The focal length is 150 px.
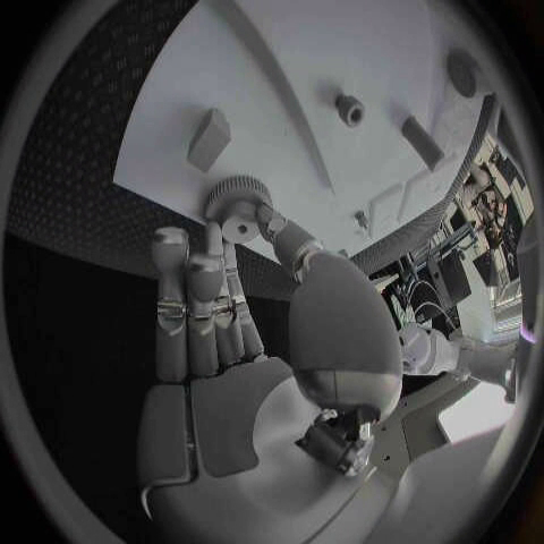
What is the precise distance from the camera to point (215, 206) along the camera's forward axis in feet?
0.360

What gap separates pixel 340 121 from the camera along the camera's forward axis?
0.073 metres

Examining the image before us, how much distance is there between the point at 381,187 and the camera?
5.85 inches

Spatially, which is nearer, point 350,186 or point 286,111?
point 286,111

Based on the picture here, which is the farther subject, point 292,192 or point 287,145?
point 292,192

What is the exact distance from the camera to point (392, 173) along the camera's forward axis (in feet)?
0.427

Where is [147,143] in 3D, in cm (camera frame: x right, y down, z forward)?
(-7.4, -6.4, 6.4)

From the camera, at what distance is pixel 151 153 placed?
0.229ft

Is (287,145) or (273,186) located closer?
(287,145)

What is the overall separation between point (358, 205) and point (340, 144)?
10.9 cm

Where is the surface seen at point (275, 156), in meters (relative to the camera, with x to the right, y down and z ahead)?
(0.006, -0.068, 0.101)

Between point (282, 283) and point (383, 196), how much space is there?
10.00 inches

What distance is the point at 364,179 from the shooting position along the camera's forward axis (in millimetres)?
121

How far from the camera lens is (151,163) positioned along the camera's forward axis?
75 mm

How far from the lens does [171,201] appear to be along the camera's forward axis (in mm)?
104

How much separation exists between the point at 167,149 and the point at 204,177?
0.032 m

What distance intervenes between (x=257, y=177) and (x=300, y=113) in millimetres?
51

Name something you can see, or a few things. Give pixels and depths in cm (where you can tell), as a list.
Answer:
- small grey block (209,138): 5.7 cm
- short peg (348,110)
- round toothed gear (235,204): 11.1 cm
